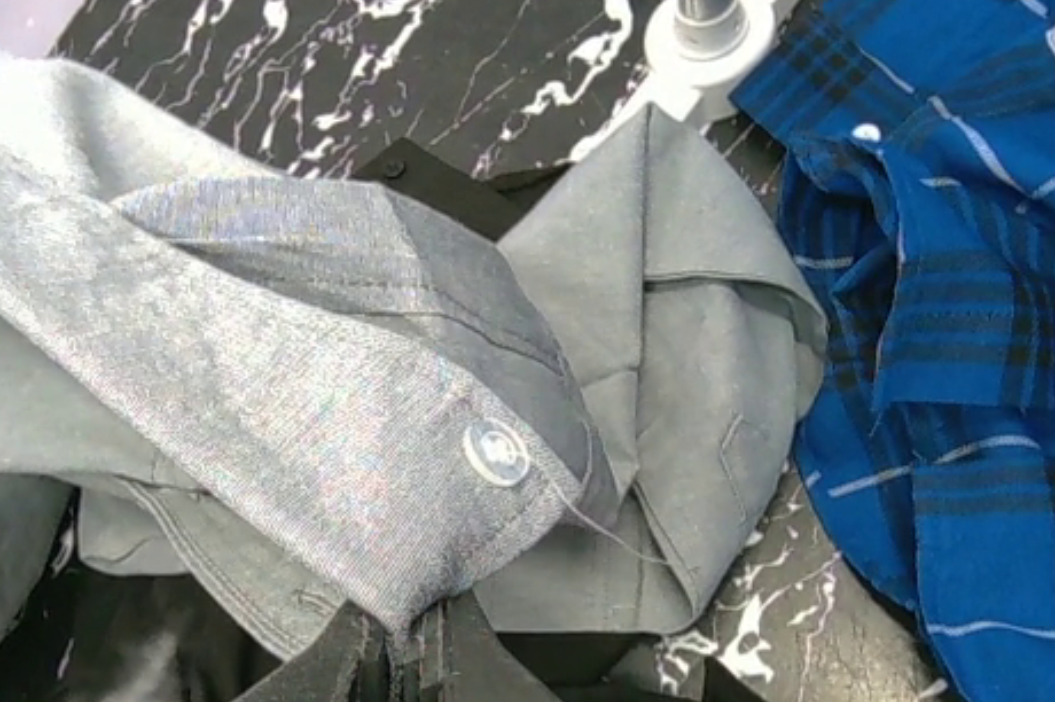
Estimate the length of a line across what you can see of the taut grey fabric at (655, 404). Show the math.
Actual size ≈ 19.4 cm
Endpoints: (640, 629), (674, 121)
Apparent size = √((674 − 640)² + (629 − 121)²) = 509 px
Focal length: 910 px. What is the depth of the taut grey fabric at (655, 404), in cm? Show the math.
Distance = focal length × actual size ÷ apparent size = 910 × 19.4 ÷ 509 = 34.7 cm
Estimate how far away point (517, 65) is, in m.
0.47
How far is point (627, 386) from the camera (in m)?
0.33
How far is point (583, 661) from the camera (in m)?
0.35
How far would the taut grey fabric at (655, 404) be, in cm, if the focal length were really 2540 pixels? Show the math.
Distance = focal length × actual size ÷ apparent size = 2540 × 19.4 ÷ 509 = 96.8 cm
